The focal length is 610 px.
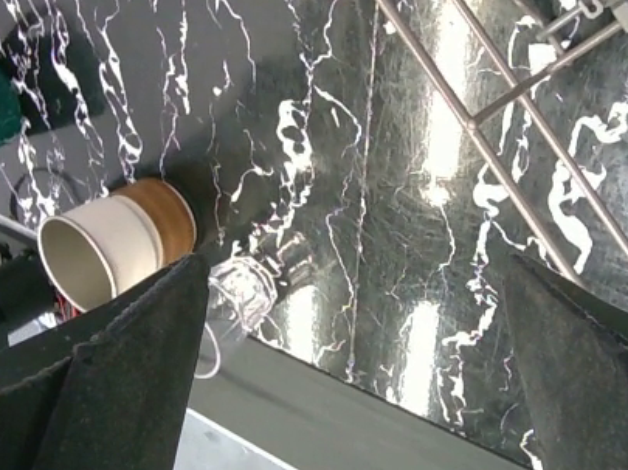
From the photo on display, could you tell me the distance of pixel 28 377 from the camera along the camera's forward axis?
0.262ft

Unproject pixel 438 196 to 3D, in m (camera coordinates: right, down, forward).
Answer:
(0.070, -0.022, 0.336)

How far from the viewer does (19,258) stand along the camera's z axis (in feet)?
2.007

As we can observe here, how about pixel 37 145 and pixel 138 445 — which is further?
pixel 37 145

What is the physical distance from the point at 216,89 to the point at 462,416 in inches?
10.53

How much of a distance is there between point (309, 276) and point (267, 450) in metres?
0.202

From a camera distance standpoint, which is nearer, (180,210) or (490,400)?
(490,400)

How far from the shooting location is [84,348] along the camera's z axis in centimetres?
9.2

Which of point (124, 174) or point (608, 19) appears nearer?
point (608, 19)

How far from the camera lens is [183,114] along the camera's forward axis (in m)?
0.423

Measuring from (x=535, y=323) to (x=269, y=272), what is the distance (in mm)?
334

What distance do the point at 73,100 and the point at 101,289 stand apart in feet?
0.501

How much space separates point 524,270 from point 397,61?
0.685ft

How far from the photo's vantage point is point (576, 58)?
0.251 metres

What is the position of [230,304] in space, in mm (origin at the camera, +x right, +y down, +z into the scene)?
(-55, 46, 418)

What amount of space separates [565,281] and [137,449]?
0.085m

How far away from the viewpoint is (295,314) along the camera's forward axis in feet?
1.477

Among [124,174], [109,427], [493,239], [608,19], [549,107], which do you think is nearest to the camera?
[109,427]

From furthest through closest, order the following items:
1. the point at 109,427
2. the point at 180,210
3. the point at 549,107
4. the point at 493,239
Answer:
the point at 180,210 → the point at 493,239 → the point at 549,107 → the point at 109,427

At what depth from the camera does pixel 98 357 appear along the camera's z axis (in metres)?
0.093

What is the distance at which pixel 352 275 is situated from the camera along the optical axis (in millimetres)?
400

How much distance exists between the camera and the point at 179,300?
0.427 feet

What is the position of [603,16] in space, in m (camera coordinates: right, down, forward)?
(0.125, -0.094, 0.245)
